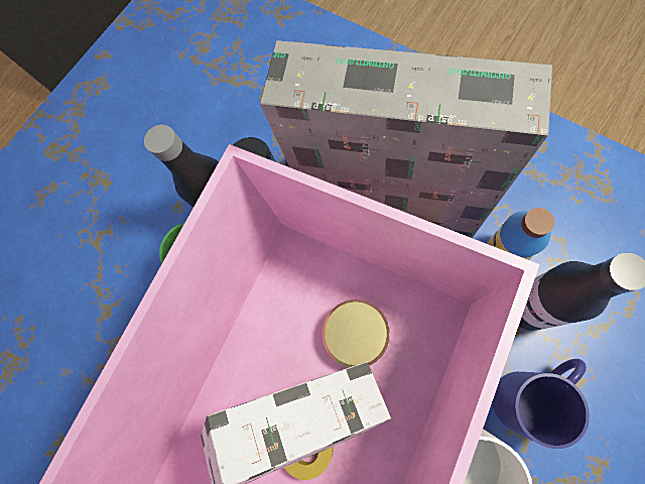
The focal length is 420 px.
Which object has the greater depth, the can seen at <356, 333> or the bottle seen at <524, 233>?

My answer is the can.

Tell me how far into the scene the mug seen at <544, 404> sits, measured from the camera. (in m)

Somewhere near 0.506 m.

I want to know how far the box seen at <291, 425> is from the camera. (in m)

0.405 m, roughly.

From the camera's viewpoint, is the surface at <408, 205> closer in than the surface at <388, 288>? Answer yes or no.

Yes.

Is the surface at <296, 380> at less than 0.4 m from the camera? Answer yes or no.

No.

Tell me whether the surface at <331, 175> is closer to the camera than the surface at <353, 465>. Answer yes or no.

Yes.

Give me the depth of the surface at <547, 424>. (in m)

I'd estimate 0.492 m.

